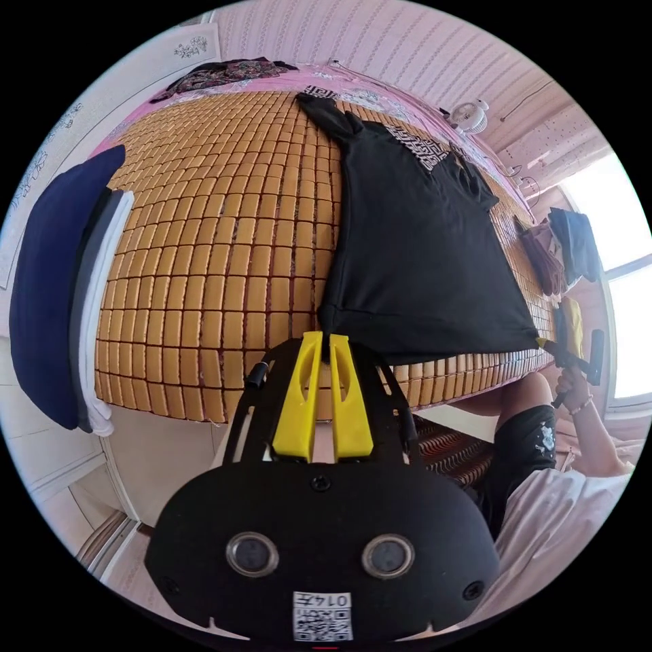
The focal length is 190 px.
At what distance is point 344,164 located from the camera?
230 mm

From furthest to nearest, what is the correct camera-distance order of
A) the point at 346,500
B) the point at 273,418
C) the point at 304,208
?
the point at 304,208, the point at 273,418, the point at 346,500

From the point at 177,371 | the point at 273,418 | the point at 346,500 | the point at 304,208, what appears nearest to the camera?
the point at 346,500

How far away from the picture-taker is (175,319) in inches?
6.25

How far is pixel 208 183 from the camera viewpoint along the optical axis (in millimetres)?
179

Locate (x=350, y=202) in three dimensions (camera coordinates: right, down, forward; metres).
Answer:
(0.029, -0.173, 0.219)

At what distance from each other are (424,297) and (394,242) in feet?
0.271

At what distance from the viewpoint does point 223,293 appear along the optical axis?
0.571 feet

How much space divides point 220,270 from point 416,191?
344mm

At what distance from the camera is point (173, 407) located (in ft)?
0.500

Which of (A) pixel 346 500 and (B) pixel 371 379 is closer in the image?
(A) pixel 346 500

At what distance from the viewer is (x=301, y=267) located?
0.645 ft

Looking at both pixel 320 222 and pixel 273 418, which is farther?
pixel 320 222

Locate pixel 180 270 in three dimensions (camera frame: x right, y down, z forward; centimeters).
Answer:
(-15.9, -6.7, 16.4)

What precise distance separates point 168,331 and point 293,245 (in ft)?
0.535

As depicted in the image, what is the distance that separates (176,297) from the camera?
0.161 metres

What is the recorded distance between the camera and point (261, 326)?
18.0cm

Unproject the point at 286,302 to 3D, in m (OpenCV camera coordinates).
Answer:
(-0.042, -0.031, 0.189)

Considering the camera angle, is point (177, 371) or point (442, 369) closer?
point (177, 371)

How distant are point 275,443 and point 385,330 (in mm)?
172

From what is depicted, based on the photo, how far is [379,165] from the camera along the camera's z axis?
0.254 meters

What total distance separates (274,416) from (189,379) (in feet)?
0.479

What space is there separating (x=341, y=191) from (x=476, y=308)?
274mm
